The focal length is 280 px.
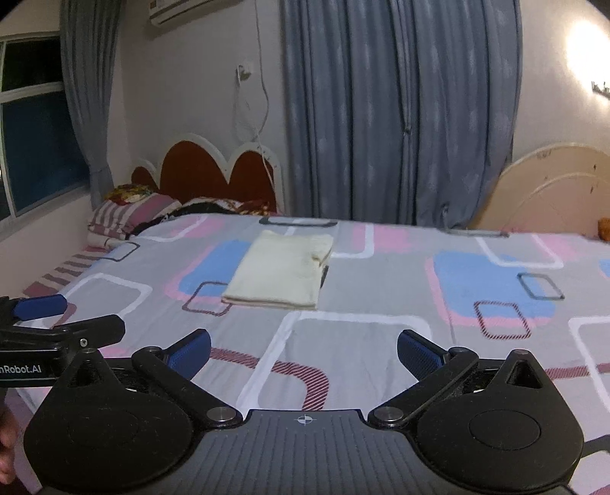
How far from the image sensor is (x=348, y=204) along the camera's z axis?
160.8 cm

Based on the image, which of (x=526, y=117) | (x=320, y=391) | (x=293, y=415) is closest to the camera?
(x=293, y=415)

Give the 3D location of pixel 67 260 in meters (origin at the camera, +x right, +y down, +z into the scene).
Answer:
(-1.745, -0.055, 1.521)

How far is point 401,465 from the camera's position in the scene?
42 mm

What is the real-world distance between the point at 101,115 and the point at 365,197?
83.68 inches

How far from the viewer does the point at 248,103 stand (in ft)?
5.109

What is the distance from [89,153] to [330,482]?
7.900ft

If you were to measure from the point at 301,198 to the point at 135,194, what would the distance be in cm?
108.4

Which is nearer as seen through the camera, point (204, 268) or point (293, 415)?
point (293, 415)

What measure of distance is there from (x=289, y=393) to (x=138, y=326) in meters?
0.251

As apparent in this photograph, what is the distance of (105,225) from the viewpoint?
150.0 cm

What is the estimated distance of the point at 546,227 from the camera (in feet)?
4.441

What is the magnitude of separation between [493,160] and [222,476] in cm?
169.3

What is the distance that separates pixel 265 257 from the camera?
1.626ft

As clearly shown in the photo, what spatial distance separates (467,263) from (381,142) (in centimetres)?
109.5

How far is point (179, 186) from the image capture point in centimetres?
183.3

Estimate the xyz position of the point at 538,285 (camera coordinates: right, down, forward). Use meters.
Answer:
(0.505, 0.037, 0.471)

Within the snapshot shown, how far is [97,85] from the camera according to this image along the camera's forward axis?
57.44 inches

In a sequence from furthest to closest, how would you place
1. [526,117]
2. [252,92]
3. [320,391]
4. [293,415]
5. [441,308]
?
[252,92] → [526,117] → [441,308] → [320,391] → [293,415]

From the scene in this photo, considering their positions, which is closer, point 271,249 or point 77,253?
point 271,249

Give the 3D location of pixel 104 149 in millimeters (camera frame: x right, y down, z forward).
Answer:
(-1580, -928, 1652)

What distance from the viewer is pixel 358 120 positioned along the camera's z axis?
137.8cm

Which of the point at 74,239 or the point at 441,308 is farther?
the point at 74,239
